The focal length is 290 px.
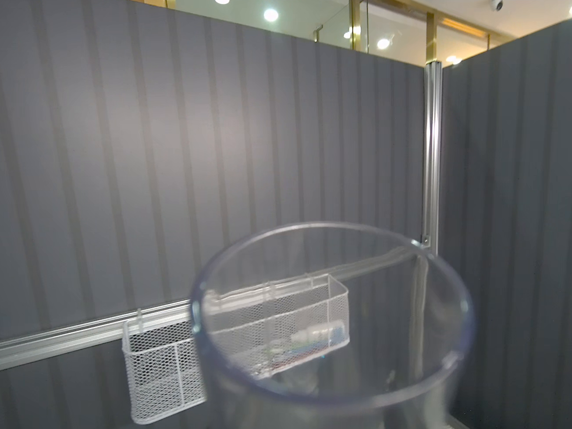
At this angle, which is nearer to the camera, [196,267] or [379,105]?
[196,267]

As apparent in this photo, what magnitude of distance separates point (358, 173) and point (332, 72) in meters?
0.223

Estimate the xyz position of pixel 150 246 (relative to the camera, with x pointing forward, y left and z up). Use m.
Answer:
(0.546, 0.232, -0.055)

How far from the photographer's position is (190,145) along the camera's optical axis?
558 millimetres

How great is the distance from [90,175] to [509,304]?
0.904m

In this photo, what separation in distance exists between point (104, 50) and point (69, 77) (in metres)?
0.064

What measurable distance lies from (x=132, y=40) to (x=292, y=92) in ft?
0.933

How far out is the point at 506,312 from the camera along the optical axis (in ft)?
2.181

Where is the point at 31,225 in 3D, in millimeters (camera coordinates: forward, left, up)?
(480, 368, -17)

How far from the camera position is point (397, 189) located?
78.7 centimetres

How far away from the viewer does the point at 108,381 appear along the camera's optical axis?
0.535 m

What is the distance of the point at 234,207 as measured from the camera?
0.601 metres

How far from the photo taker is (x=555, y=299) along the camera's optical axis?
567mm

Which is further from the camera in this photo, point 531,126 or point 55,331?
point 531,126

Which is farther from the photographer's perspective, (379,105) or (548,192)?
(379,105)

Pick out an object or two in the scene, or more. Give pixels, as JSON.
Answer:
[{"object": "wine glass", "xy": [332, 352]}]

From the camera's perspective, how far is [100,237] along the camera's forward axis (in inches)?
20.26

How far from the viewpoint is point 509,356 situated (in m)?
0.663
